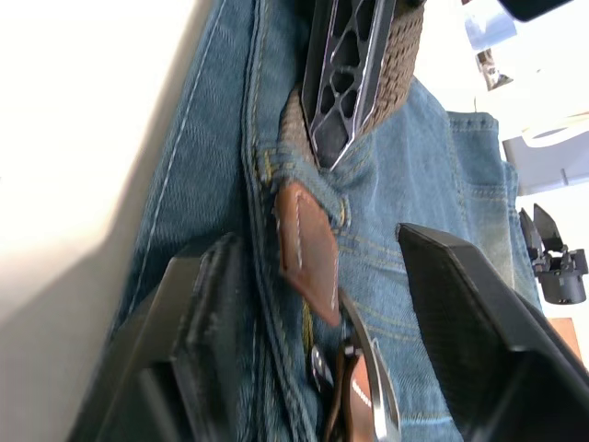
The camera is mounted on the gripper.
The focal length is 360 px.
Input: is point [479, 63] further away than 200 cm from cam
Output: No
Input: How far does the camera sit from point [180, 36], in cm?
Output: 12.2 cm
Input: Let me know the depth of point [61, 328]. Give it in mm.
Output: 77 mm
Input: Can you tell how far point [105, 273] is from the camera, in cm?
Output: 8.6 cm
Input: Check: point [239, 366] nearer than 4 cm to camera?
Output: No
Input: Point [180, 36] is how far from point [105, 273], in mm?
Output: 83 mm
